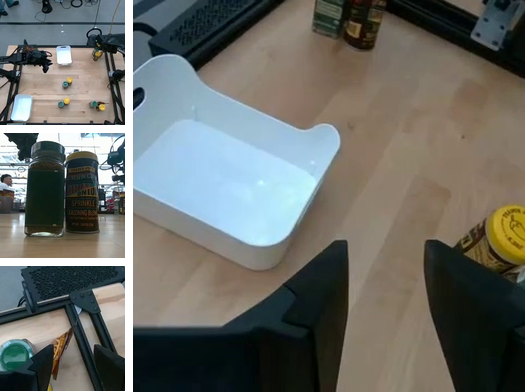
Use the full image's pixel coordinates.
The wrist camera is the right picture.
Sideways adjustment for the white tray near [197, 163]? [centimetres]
Left: 17.1cm.
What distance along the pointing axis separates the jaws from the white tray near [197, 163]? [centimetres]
26.0cm.
